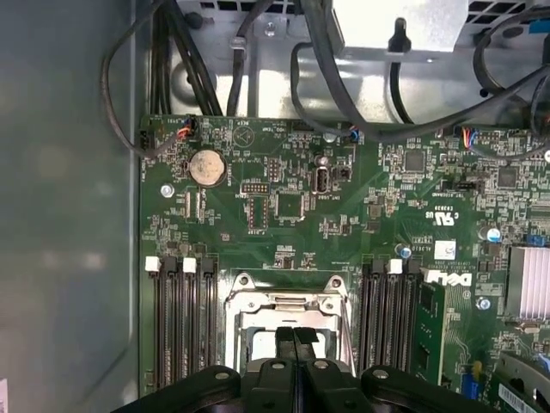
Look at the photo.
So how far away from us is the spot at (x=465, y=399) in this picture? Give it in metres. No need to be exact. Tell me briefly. Roughly 0.09 meters.
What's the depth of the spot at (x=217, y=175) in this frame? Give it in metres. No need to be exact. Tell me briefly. Roughly 0.20 meters.
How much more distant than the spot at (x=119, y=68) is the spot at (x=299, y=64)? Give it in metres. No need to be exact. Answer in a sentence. It's 0.04 meters farther away.
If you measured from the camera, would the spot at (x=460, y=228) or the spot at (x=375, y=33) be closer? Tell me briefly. Looks like the spot at (x=375, y=33).
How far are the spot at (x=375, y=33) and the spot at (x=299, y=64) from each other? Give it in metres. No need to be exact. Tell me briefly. Close to 0.10 meters.
